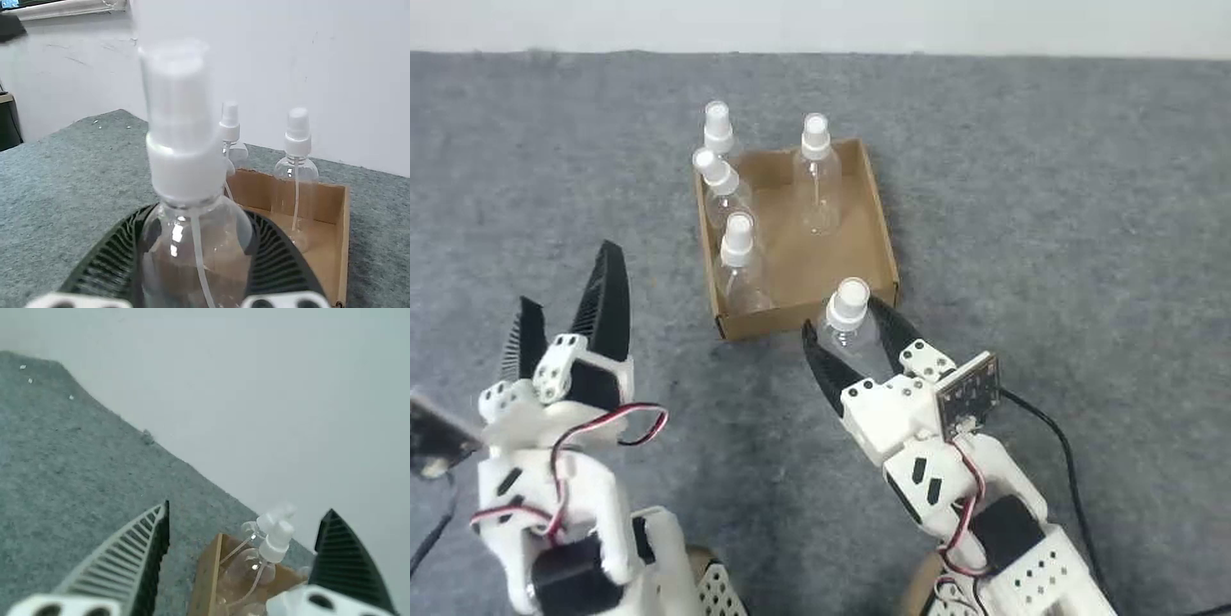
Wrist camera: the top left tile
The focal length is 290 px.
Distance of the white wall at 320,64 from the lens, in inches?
16.7 in

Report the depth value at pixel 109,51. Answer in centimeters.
67.3 cm

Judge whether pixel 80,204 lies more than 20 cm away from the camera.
yep

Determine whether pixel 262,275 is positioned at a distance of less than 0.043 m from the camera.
nope

